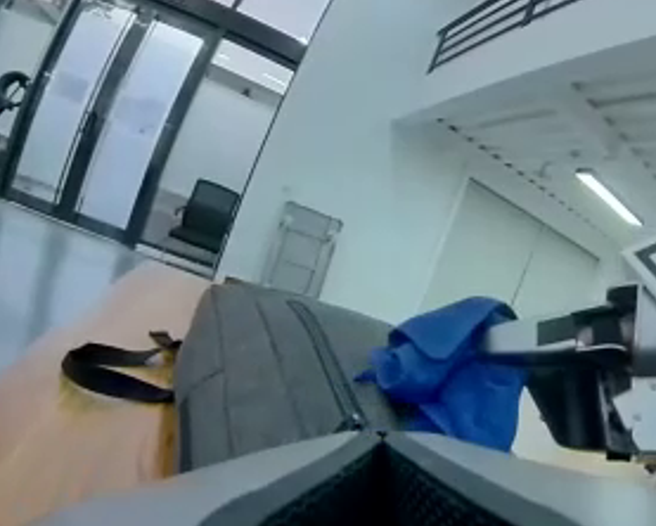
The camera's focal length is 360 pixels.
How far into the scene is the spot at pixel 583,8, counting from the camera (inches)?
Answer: The spot at pixel 583,8 sits about 63.0 in away.
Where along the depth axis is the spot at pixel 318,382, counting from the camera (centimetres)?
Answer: The depth is 24.6 cm.
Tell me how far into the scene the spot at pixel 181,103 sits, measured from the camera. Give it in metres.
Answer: I'd say 3.527 m.
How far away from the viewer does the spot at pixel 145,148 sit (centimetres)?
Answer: Close to 352.9 cm.
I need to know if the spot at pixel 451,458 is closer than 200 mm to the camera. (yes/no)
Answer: Yes.
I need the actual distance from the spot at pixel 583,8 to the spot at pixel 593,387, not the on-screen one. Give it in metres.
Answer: Estimated: 2.577 m.
